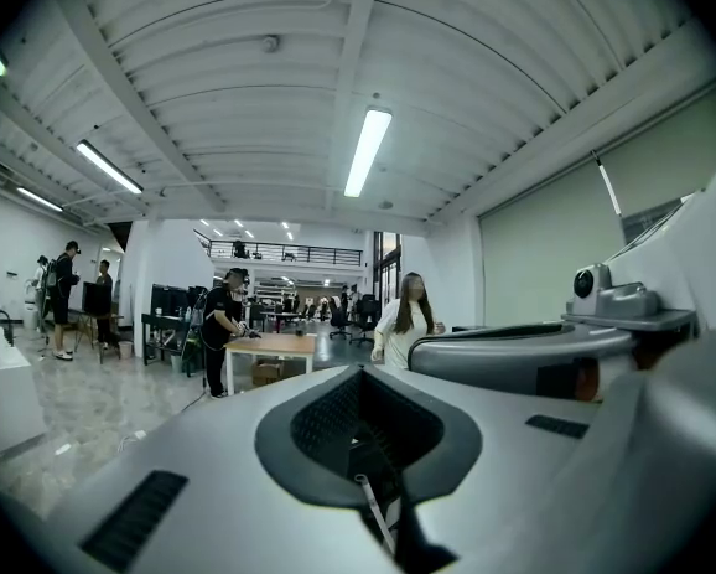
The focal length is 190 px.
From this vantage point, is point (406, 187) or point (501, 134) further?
point (406, 187)

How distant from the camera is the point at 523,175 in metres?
1.46

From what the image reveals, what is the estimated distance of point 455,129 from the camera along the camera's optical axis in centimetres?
138.2

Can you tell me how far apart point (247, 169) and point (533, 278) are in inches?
151.53

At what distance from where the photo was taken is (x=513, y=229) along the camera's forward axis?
76.61 inches

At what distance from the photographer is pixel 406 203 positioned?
3.00 m

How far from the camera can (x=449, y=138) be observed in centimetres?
151.1

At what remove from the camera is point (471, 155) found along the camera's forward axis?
1700mm

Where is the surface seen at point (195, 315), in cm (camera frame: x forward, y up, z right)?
(184.4, -37.2, -196.2)

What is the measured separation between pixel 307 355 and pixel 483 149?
310.8 cm

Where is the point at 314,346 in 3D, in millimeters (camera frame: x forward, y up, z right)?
(2331, -769, -564)

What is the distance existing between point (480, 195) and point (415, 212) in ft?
4.36

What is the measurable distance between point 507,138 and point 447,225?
1772 mm

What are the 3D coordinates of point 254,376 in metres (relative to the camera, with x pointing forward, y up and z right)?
(2.558, -1.396, -1.590)

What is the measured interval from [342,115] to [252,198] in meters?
2.34

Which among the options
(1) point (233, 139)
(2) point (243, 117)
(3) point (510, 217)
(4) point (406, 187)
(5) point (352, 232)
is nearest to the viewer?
(2) point (243, 117)

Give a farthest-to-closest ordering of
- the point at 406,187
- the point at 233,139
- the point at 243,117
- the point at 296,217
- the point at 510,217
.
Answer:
the point at 296,217
the point at 406,187
the point at 510,217
the point at 233,139
the point at 243,117

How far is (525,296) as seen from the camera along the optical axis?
180.8 cm

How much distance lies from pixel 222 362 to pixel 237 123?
2.74 metres

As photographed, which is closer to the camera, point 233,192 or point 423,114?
point 423,114

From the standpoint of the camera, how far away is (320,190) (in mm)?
2635

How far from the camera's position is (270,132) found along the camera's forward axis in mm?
1458

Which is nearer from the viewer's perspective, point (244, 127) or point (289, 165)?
point (244, 127)
